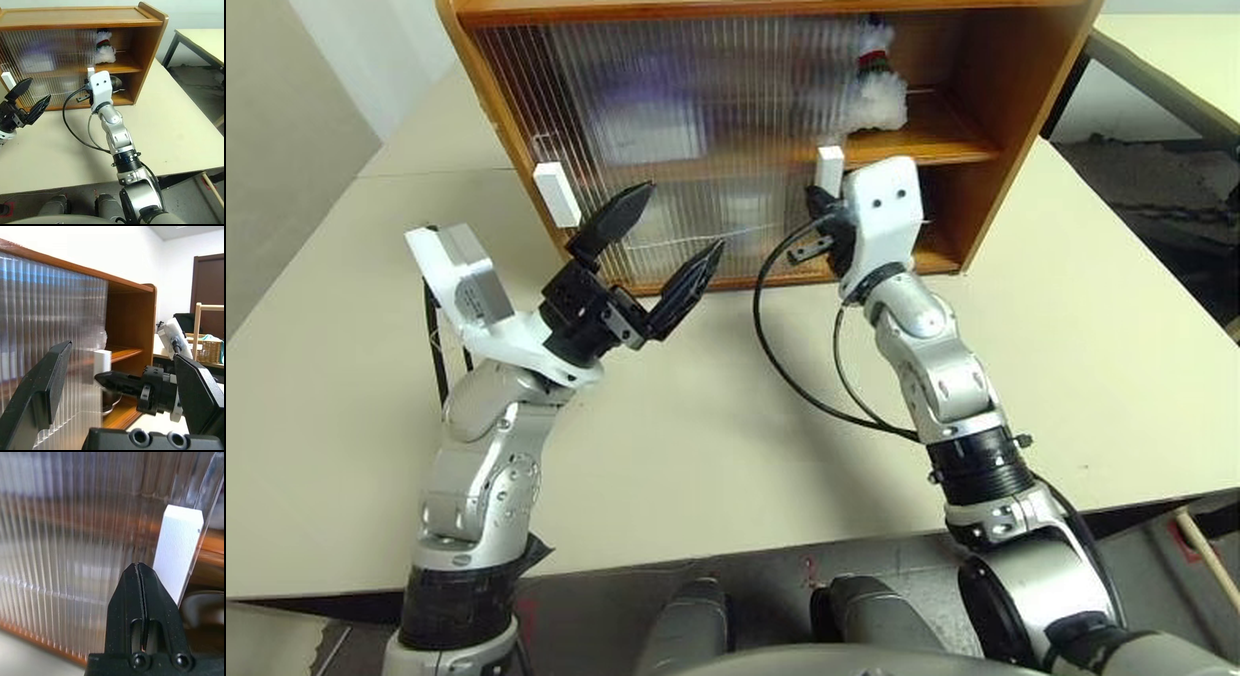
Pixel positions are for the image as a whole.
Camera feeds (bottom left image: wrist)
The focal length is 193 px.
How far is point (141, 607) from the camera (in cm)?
7.2
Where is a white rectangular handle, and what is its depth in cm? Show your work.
Location: (176, 551)
Endpoints: (156, 548), (192, 558)
Size in the image = sqrt((192 - 156)^2 + (558 - 548)^2) = 37 px
True size ≈ 2.0 cm
Depth = focal length * true size / size in the image = 193 * 2.0 / 37 = 10.4 cm
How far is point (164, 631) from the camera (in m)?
0.064
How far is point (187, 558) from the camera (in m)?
0.103
